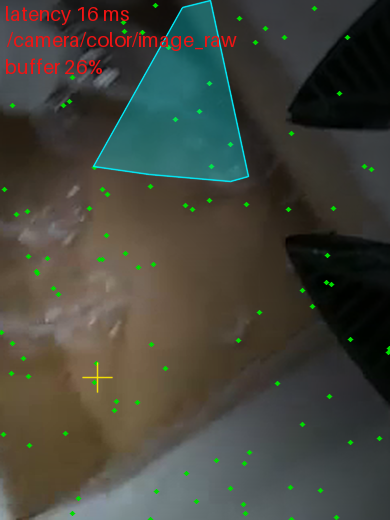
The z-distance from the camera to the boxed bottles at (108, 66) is 21.1 cm.
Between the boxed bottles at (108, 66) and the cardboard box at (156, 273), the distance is 12.2 cm.
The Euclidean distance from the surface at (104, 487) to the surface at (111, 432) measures 3.0 cm.
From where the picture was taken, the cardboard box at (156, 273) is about 31.5 cm away.
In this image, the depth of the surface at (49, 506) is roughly 27.8 cm.
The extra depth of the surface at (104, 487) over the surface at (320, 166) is 6.1 cm.
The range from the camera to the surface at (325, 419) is 27.1 cm.
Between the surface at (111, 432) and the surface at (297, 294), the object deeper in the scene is the surface at (111, 432).
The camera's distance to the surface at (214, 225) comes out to 29.9 cm.
